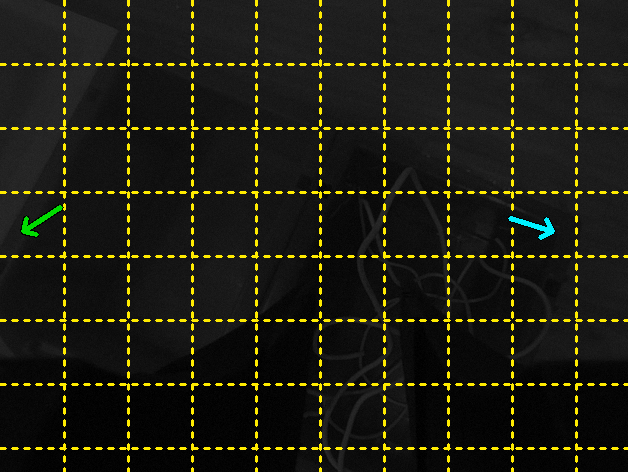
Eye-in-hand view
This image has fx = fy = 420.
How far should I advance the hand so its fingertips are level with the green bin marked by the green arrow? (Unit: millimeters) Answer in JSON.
{"value_mm": 42}

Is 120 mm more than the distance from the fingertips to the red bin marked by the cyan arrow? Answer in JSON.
{"value": true}

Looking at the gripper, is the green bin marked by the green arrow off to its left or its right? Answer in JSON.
{"value": "left"}

